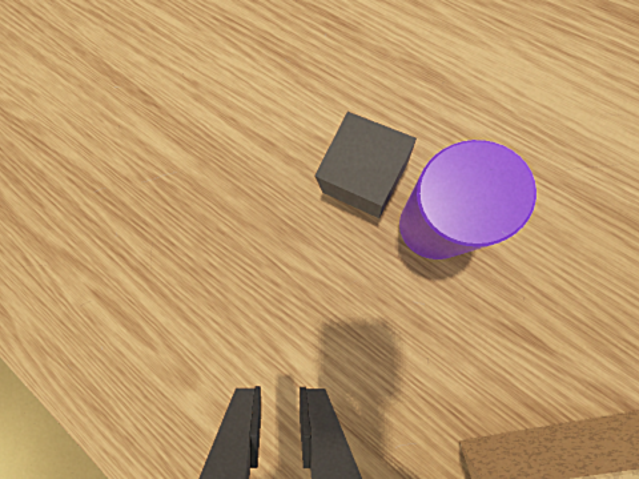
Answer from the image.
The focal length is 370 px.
To get the tool pointing straight at the cylinder, which way do I go and by how much? In millimetres, please.
=> 66 millimeters to the right; 71 millimeters up.
Could you tell me how far to the left or right the block @ column 364, row 164 is from the fingers? In millimetres, please.
=> 40 millimeters to the right.
Are my fingertips within 100 millimeters of point column 611, row 284? (yes/no)
=> No.
